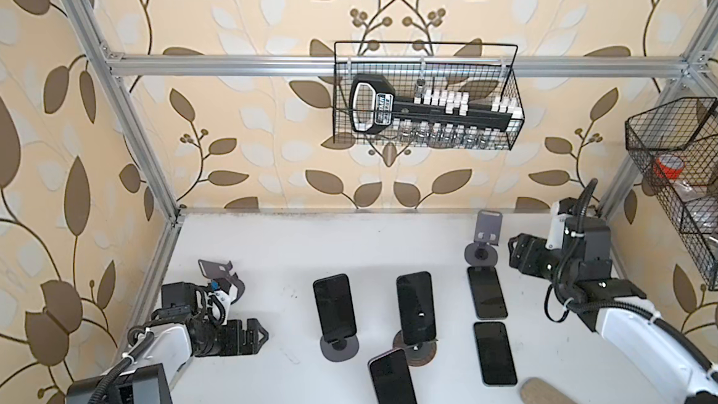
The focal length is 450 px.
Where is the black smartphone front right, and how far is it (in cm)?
(488, 294), 105.8 cm
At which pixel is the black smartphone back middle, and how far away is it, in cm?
(413, 289), 88.0 cm
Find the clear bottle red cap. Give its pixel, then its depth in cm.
(691, 198), 70.8 cm
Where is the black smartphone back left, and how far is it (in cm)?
(338, 309), 91.1 cm
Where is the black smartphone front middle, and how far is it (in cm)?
(392, 382), 78.9 cm
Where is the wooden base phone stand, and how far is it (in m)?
(420, 354), 0.964 m
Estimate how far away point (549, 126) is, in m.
1.06
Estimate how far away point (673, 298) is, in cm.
100.2
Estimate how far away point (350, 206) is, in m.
1.26
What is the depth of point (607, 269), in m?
0.67
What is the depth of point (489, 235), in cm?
108.8
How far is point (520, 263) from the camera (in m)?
0.80
